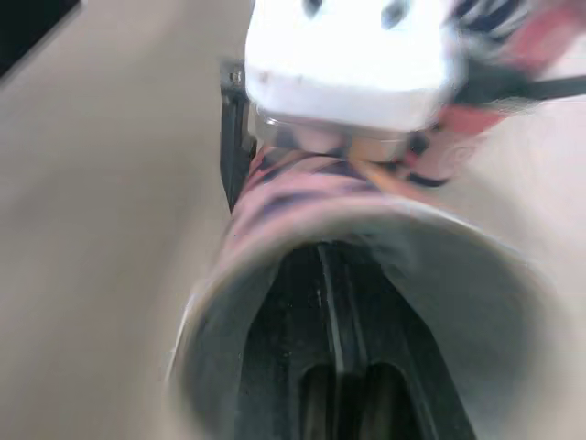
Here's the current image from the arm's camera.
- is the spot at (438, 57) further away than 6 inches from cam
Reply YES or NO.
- NO
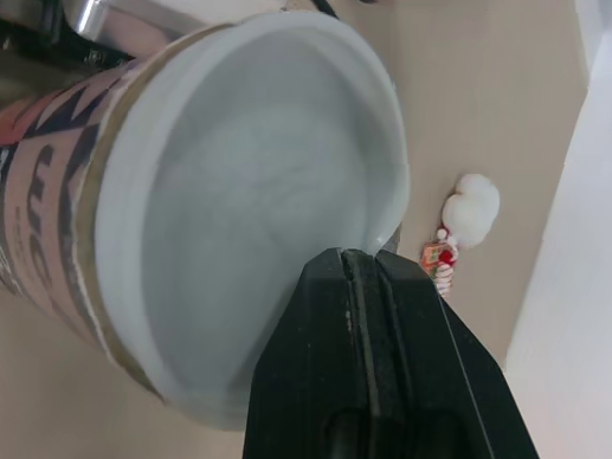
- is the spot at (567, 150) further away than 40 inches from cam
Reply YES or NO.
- NO
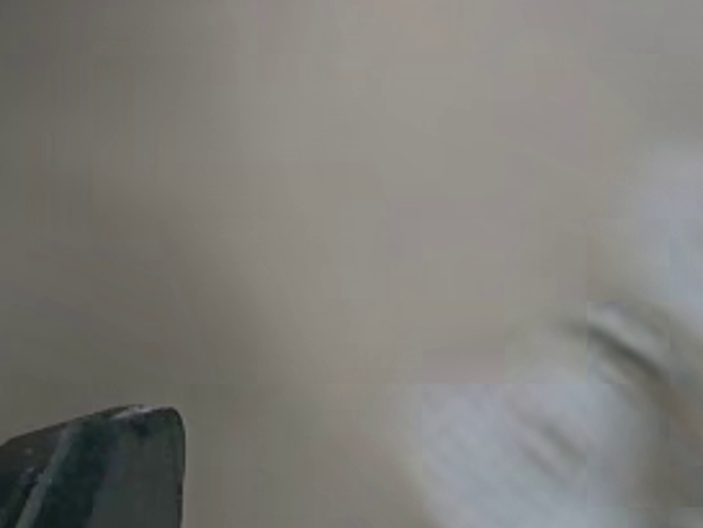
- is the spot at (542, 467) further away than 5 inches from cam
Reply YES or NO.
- YES
